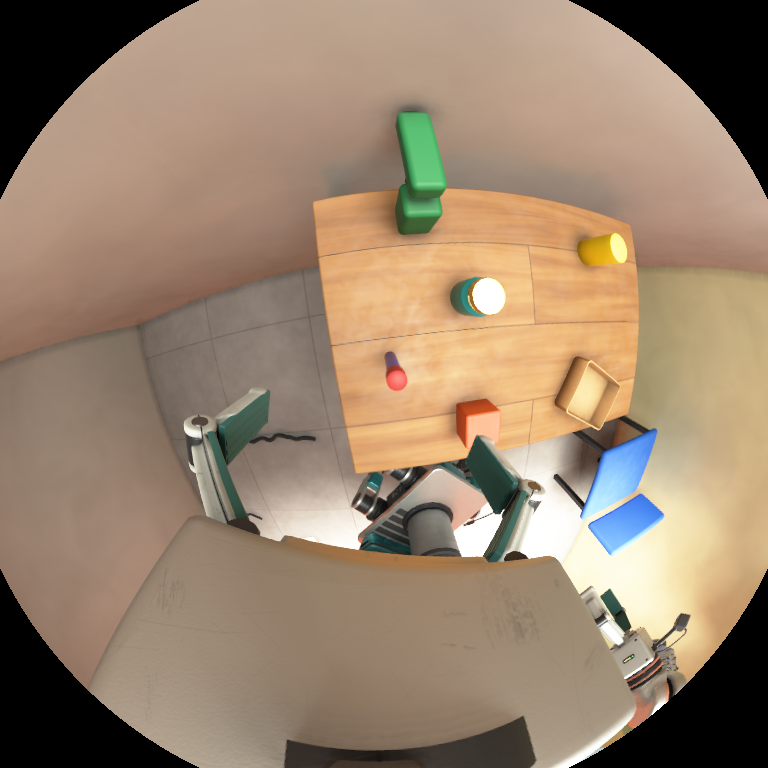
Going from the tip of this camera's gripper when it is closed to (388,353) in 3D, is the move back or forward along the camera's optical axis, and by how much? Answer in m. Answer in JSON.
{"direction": "forward", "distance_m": 0.209}

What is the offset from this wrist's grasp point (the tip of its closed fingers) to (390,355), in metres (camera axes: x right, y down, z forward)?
(0.017, -0.071, 0.190)

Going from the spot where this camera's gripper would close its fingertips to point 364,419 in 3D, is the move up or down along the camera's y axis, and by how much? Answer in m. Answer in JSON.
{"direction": "down", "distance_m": 0.028}

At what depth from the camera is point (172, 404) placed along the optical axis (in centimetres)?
129.3

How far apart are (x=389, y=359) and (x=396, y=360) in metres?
0.011

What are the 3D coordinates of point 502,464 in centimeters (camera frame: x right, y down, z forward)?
(7.0, 4.8, 13.6)

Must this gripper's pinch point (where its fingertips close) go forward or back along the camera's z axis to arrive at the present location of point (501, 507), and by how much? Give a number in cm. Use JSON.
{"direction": "back", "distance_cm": 4.7}

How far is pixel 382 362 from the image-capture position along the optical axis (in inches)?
15.71

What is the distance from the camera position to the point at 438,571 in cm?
4.4

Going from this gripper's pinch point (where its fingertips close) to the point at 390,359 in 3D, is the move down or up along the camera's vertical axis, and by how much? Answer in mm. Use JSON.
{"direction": "up", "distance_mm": 63}

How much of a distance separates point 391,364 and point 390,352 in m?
0.082

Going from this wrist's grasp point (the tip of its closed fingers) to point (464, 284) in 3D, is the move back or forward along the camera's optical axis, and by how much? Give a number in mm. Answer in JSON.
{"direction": "forward", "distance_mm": 144}

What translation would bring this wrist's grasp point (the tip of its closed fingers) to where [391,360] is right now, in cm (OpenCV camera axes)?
(1.7, -6.1, 15.7)

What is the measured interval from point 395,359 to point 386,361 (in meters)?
0.014

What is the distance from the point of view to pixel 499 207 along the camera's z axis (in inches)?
12.88

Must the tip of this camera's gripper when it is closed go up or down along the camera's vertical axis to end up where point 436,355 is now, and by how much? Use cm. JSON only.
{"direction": "up", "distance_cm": 7.6}

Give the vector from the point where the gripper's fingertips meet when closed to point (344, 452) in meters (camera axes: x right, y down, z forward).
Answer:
(-0.216, 0.356, 1.236)

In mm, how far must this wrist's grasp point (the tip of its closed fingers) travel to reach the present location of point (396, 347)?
241

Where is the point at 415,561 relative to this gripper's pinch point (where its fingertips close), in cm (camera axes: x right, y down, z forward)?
(1.5, 1.2, -11.8)

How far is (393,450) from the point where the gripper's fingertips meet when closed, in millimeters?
290
